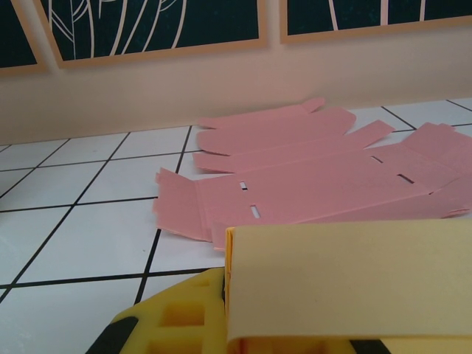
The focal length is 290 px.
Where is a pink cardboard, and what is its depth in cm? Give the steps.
Location: (312, 105)
Edges: (202, 125), (324, 104)
Span in the image = sqrt((324 - 202)^2 + (125 - 104)^2) = 124 px
Actual span: about 19.3 cm
Distance from the camera = focal length * actual span / span in the image = 290 * 19.3 / 124 = 45.1 cm
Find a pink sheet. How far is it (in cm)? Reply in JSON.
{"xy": [391, 182], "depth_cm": 26.8}
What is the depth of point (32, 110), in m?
0.485
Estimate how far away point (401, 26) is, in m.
0.432
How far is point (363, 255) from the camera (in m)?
0.067
